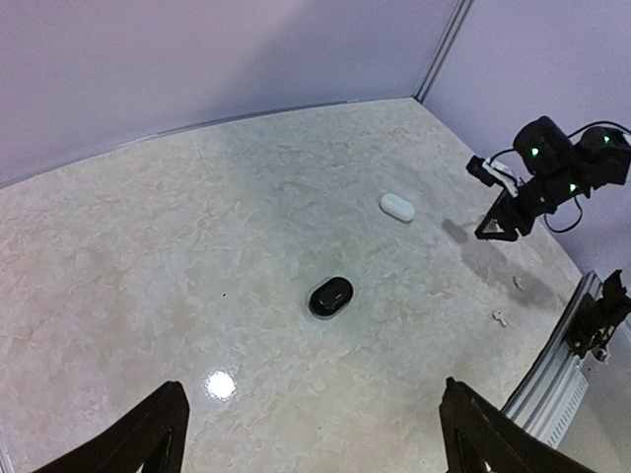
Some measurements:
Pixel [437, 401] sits forty centimetres from the camera.
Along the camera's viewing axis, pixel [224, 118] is sixty-five centimetres out.
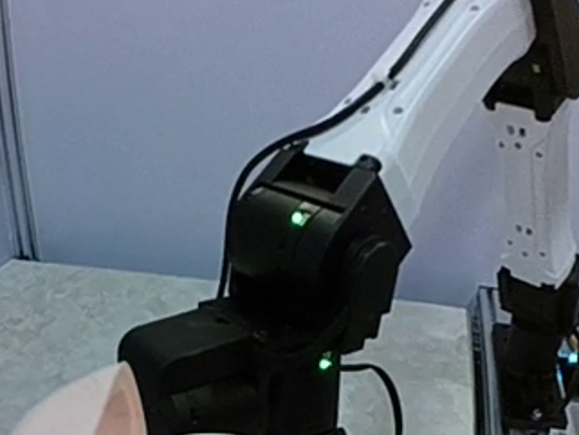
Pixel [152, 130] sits eighty-eight centimetres from the camera.
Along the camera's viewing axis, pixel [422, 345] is seventy centimetres out.
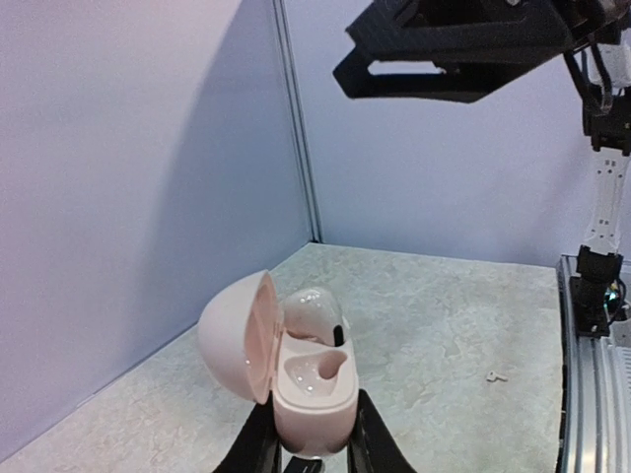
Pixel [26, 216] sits forty-one centimetres from the camera.
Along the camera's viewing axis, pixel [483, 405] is thirty-eight centimetres out.
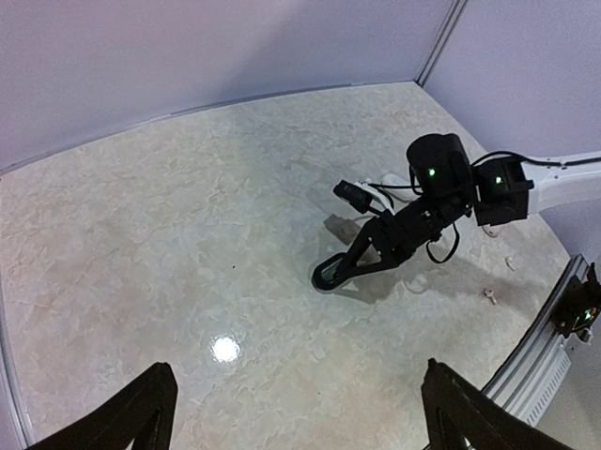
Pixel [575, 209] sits sixty-four centimetres from the camera.
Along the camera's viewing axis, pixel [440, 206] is thirty-eight centimetres out.
